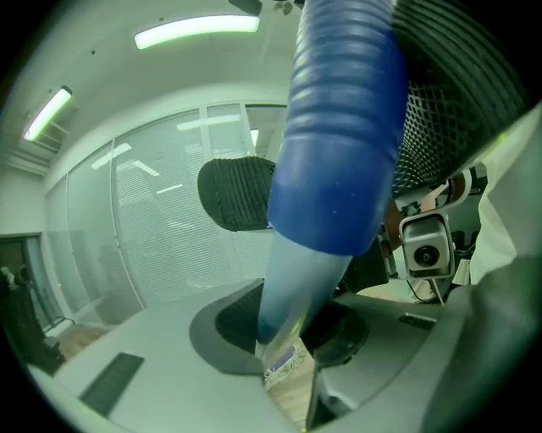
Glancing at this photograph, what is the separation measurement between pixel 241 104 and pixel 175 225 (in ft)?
5.087

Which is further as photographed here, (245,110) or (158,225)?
(245,110)

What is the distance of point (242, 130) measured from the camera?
1238mm

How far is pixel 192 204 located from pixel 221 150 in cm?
61.8

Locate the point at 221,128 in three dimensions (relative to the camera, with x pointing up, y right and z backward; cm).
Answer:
(96.0, -57.9, -117.3)

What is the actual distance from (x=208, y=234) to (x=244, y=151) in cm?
92.8

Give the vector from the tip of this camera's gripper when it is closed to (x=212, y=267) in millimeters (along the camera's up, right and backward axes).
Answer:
(-458, -631, -1040)

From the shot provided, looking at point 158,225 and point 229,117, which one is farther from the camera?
point 229,117

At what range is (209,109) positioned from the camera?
1.125 metres

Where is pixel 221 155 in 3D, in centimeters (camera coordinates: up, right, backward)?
(63.3, -54.5, -118.2)

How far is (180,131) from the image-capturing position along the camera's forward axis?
1.059 meters

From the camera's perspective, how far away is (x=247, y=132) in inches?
49.08

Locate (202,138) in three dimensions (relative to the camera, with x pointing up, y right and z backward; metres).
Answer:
(0.832, -0.759, -1.123)

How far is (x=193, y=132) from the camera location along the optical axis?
109.9 centimetres

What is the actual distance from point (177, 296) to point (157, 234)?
2.244 feet

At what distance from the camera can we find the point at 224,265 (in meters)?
1.185

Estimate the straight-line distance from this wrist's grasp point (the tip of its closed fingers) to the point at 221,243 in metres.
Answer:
1.214

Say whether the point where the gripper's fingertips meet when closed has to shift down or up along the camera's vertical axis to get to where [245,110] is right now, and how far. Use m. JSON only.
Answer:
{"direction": "up", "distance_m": 1.312}

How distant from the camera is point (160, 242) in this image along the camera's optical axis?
1011 millimetres

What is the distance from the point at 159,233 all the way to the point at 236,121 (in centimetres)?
145.9

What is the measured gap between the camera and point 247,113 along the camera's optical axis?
1.377m

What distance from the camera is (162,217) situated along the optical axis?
1024mm

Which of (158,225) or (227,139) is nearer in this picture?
(158,225)

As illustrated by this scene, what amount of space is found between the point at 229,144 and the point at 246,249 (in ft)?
3.653
